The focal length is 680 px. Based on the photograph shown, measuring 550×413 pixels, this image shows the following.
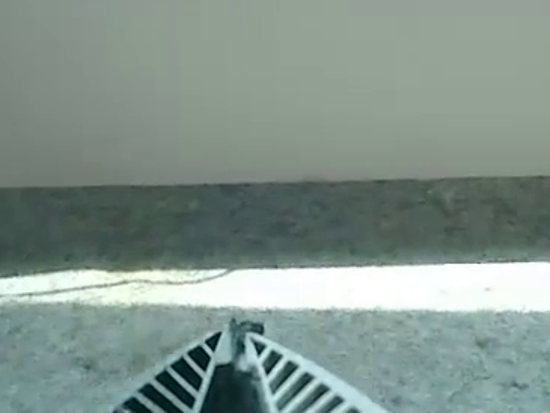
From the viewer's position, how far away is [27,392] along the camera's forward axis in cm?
33.0

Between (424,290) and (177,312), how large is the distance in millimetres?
142

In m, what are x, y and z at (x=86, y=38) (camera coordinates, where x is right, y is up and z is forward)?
(-0.125, 0.111, 0.456)

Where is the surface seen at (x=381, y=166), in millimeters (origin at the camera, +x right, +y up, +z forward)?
(79, 29, 502)

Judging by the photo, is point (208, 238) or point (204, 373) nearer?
point (204, 373)

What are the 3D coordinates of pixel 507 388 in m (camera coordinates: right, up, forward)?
(0.112, -0.087, 0.325)

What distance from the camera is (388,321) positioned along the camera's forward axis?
14.50 inches

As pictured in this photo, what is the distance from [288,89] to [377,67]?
0.062 m

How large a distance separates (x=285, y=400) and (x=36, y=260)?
0.352 m

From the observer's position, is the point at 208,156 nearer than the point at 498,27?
No

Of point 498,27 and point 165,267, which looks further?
point 498,27

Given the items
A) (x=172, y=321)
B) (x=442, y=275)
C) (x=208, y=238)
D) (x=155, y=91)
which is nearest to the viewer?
(x=172, y=321)

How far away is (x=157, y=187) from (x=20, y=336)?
6.67 inches

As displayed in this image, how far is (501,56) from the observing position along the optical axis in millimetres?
463

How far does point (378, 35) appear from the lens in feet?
1.495

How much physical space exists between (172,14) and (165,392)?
0.384 m

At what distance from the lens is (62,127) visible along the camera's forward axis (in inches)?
19.17

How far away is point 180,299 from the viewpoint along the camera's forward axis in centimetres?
39.0

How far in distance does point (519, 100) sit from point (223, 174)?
21.6cm

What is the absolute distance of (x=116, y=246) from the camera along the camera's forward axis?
438mm

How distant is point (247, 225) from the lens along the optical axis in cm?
45.7

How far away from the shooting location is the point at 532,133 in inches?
19.30

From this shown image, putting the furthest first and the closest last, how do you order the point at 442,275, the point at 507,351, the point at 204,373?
1. the point at 442,275
2. the point at 507,351
3. the point at 204,373
